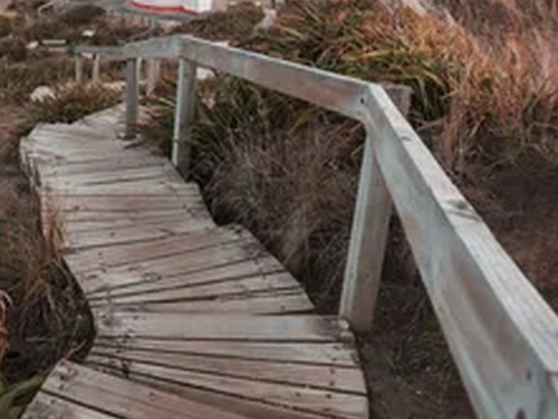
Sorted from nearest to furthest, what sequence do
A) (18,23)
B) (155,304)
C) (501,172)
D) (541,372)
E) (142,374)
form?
(541,372), (142,374), (155,304), (501,172), (18,23)

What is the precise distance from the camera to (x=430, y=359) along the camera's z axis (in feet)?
13.3

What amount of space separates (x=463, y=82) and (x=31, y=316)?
3083 mm

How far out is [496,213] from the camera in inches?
184

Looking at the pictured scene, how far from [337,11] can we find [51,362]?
4.72 metres

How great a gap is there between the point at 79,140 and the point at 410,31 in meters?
3.02

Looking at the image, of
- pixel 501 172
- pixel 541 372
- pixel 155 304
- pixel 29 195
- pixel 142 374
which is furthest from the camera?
pixel 29 195

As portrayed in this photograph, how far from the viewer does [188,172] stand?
20.0ft

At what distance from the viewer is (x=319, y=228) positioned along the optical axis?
491cm

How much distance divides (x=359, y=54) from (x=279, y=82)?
4.96ft

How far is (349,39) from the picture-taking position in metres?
6.46

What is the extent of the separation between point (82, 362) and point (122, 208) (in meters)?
1.87

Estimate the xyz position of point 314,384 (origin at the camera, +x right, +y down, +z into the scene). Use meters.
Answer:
(0.13, 0.76, 3.69)

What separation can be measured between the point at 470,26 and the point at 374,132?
1683 centimetres

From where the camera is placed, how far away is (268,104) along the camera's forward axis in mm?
5983

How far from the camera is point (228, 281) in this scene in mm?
4520

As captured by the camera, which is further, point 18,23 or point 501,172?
point 18,23

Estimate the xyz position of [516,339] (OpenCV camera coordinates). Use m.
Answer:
(0.44, 0.24, 1.68)

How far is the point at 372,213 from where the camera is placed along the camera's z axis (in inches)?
154

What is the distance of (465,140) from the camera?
200 inches

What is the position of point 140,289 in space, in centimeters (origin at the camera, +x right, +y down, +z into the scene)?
(-76, 43, 433)

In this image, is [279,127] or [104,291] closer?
[104,291]

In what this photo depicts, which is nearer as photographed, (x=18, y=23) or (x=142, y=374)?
(x=142, y=374)
